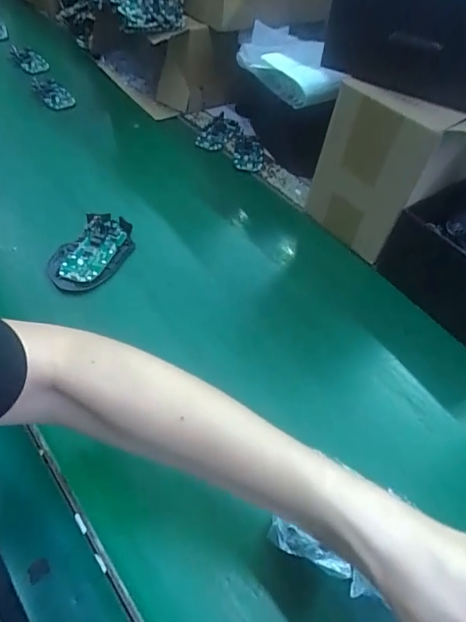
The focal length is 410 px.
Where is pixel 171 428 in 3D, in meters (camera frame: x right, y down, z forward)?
(-0.031, 0.060, 0.209)

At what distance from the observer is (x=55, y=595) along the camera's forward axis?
0.278 meters

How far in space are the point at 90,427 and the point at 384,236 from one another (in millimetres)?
371

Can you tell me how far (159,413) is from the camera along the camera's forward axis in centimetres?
21.2

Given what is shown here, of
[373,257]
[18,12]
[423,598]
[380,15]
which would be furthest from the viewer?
[18,12]

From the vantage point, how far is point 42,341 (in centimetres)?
23.6

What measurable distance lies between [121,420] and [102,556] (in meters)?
0.152

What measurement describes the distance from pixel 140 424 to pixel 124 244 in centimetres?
31.6

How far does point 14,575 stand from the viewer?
286 millimetres

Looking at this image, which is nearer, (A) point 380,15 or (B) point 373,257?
(A) point 380,15

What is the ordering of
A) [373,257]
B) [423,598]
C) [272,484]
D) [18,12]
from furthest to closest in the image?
[18,12] > [373,257] > [272,484] > [423,598]

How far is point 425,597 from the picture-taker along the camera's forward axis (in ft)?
0.515

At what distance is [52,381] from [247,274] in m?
0.311

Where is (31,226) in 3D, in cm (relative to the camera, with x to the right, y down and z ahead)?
(-27.8, -11.6, 56.5)

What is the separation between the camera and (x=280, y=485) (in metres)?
0.192

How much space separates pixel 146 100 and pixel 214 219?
0.303 m

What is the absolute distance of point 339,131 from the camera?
0.434 m

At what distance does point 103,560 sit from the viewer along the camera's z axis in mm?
299

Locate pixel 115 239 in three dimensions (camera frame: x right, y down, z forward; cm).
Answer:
(-13.9, -8.5, 48.4)

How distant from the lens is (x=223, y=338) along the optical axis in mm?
485

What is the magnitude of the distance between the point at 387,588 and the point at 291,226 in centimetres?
43.2

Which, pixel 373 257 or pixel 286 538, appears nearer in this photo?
pixel 286 538

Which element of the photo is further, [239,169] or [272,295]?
[239,169]
